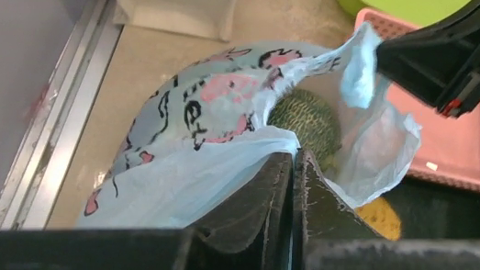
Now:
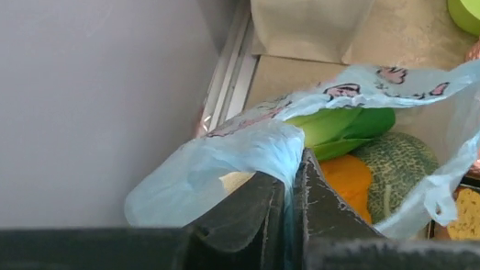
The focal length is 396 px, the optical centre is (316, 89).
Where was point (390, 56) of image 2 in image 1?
[275, 36]
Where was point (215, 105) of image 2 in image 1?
[62, 81]
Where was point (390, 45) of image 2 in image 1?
[274, 25]
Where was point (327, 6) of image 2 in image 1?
out of view
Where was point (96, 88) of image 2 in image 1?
out of view
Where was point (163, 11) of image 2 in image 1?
out of view
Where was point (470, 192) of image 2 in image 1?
hidden
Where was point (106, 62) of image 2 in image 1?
out of view
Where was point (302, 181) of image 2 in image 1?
on the gripper
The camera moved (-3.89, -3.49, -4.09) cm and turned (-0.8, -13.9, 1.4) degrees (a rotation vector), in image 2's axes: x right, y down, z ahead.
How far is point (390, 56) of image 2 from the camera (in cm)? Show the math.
In image 1: (275, 36)
Lens distortion: small
Corrected for the turn = (275, 36) rotated by (0.8, 13.9, -1.4) degrees = (370, 30)
Parallax in y = 30 - 56 = -26 px
Pixels from centre = 30 - 89 = -59 px
Depth = (focal length * move down - pixels from centre * move ahead) / parallax = (396 * (-3.49) - (-59) * (-4.09)) / (-26) = (-1382.04 - 241.31) / (-26) = -1623.35 / (-26) = 62.4 cm
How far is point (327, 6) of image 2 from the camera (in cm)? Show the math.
In image 1: out of view, so can't triangulate
Depth: about 46.8 cm
